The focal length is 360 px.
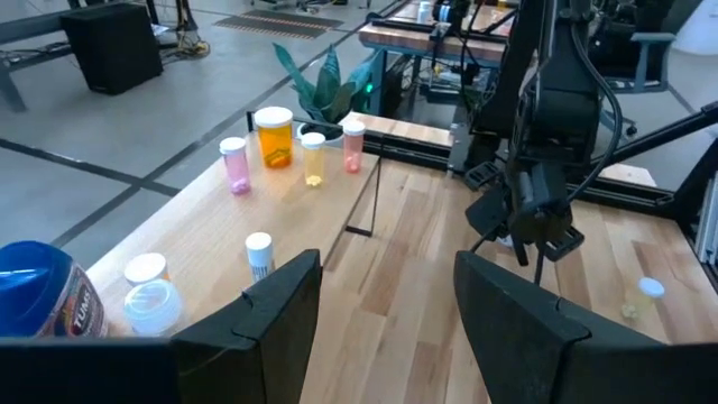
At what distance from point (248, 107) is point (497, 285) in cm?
309.3

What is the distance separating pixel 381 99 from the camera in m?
1.931

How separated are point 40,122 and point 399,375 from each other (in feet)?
10.553

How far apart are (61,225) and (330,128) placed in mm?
1798

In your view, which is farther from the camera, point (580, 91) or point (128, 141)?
point (128, 141)

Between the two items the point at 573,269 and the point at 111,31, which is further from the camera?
the point at 111,31

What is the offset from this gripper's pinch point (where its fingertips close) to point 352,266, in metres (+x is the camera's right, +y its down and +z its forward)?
(-0.023, 0.073, 0.435)

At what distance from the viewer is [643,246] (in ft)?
2.007

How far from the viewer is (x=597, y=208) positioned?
0.691 meters

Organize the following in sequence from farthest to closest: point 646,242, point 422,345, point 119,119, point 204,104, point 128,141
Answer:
1. point 204,104
2. point 119,119
3. point 128,141
4. point 646,242
5. point 422,345

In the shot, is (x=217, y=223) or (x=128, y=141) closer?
(x=217, y=223)

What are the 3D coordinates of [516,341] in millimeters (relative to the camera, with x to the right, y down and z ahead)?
(32, 28, 74)

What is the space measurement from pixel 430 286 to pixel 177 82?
3413 millimetres

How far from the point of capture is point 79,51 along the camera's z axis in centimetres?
272.5

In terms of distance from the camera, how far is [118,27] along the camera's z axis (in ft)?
9.055

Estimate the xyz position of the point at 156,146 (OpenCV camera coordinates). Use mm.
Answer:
(-1353, -386, 2386)

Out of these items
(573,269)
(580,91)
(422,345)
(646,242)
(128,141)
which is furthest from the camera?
(128,141)

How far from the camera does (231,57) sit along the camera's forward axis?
12.383 ft

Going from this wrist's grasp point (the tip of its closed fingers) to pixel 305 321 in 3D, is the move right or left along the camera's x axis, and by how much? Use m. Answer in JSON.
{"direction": "left", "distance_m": 0.023}

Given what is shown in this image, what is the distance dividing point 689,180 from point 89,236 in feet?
7.138

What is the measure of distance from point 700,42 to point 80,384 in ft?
19.192

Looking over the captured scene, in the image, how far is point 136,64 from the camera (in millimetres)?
2995

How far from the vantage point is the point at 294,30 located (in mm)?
4672

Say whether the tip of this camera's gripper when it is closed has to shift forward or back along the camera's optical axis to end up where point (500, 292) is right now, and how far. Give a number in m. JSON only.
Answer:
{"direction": "back", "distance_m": 0.030}

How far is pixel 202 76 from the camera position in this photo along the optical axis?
3331 millimetres

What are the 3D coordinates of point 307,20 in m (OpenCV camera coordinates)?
(-0.742, -2.561, 5.029)

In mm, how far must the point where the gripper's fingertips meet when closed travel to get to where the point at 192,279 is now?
272
